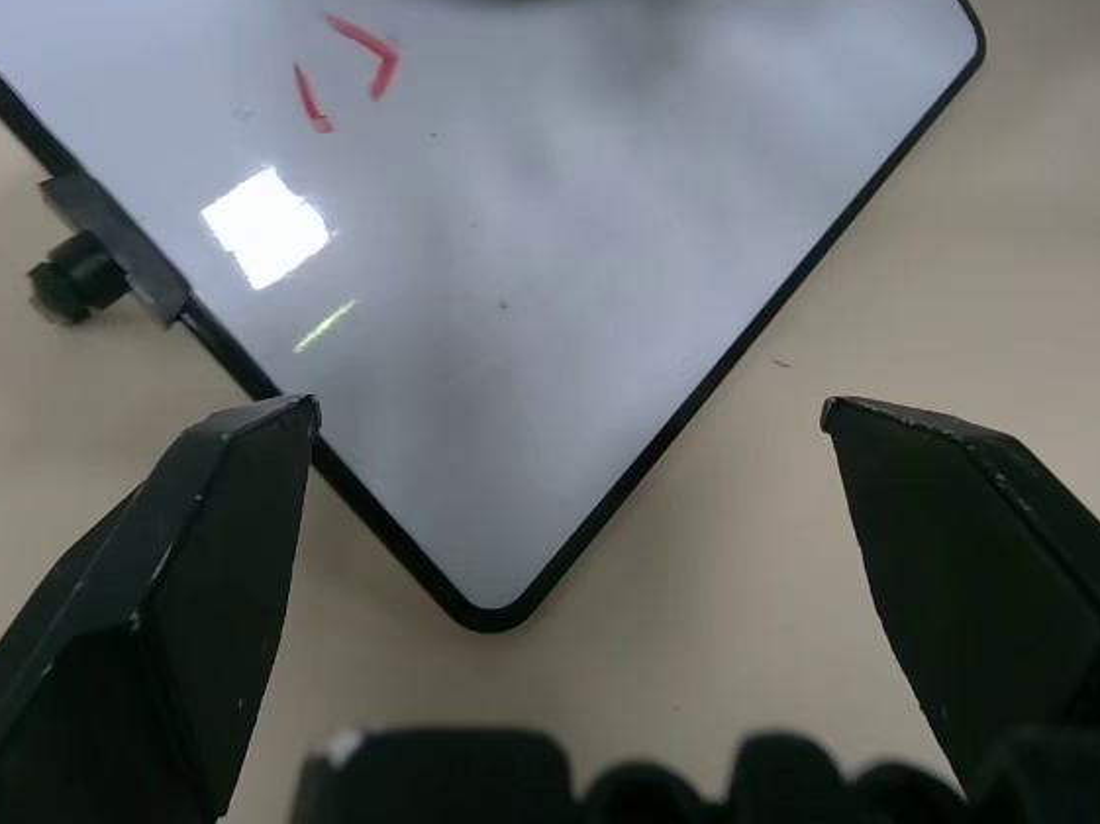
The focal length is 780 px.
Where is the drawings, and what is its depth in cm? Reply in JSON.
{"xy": [387, 61], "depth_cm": 16.4}
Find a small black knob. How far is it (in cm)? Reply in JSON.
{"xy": [77, 275], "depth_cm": 13.1}
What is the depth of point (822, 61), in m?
0.219
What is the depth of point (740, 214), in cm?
19.9
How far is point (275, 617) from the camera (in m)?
0.086
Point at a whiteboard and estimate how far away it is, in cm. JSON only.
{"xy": [550, 275], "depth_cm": 17.3}
